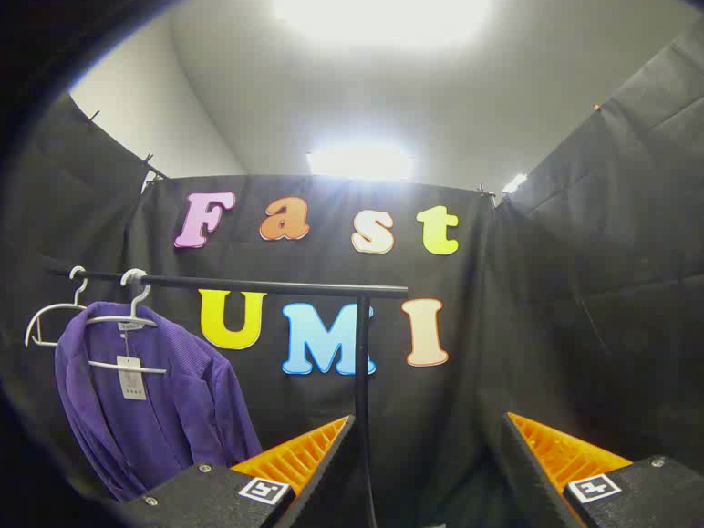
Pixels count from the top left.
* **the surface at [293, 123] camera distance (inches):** 103.2
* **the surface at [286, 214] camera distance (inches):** 51.7
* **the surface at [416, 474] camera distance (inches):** 33.5
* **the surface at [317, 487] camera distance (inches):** 3.0
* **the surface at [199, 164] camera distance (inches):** 89.6
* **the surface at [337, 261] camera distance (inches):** 48.0
